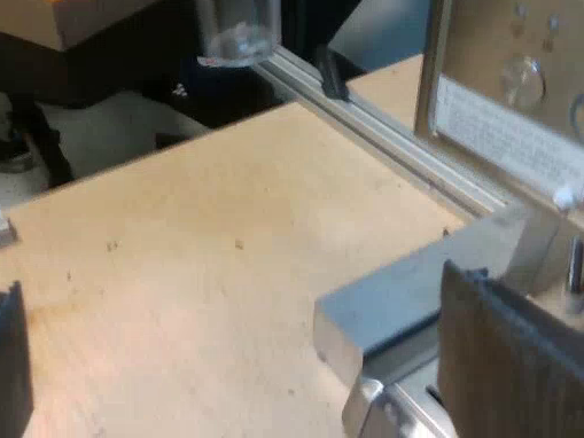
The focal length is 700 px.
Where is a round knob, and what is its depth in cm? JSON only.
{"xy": [523, 87], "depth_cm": 24.5}
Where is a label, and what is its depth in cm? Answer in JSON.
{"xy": [521, 146], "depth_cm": 25.6}
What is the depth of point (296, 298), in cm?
53.1
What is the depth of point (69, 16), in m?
1.022
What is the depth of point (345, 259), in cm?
55.9
